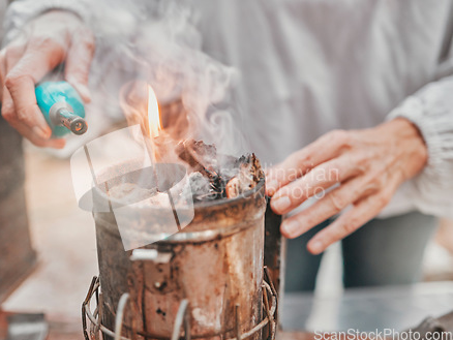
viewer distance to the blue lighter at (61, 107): 14.6 in
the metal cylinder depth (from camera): 11.6 in
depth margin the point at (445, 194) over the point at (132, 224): 8.5 in
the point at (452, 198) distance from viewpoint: 19.8 in
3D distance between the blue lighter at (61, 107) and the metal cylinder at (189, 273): 6.2 in
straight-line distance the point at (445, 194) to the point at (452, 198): 0.3 in
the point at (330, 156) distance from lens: 16.9 in
